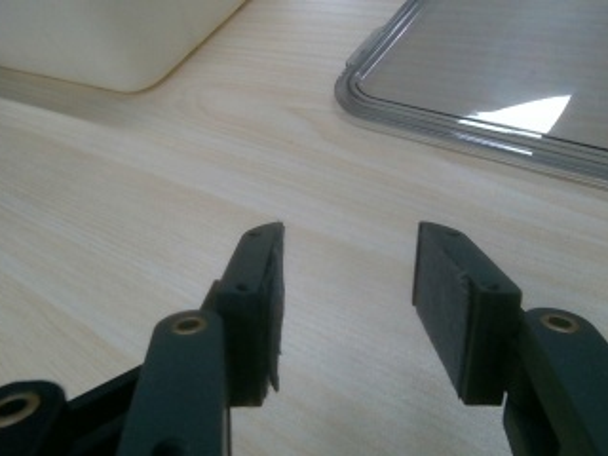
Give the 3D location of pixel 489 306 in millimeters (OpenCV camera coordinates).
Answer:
(32, 14, 70)

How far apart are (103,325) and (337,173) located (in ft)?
0.403

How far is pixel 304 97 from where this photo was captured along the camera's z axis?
0.770ft

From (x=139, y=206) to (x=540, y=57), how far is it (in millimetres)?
222

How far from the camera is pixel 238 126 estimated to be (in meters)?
0.233

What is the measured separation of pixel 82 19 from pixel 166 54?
0.050 meters

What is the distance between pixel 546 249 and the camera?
15.0 centimetres

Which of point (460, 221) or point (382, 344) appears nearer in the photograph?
point (382, 344)

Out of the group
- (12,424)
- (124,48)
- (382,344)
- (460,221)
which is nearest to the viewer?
(12,424)

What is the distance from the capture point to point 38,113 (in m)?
0.291

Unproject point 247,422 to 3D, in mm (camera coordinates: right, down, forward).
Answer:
(-19, 66, 139)

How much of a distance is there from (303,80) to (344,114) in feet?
0.142

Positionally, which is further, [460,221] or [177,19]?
[177,19]

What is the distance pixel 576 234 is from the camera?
15.1 cm

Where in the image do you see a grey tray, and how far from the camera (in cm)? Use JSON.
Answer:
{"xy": [555, 94], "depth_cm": 19.4}

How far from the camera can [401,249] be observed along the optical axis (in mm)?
164

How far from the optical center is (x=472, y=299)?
0.072 m

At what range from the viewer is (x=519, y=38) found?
0.223 metres
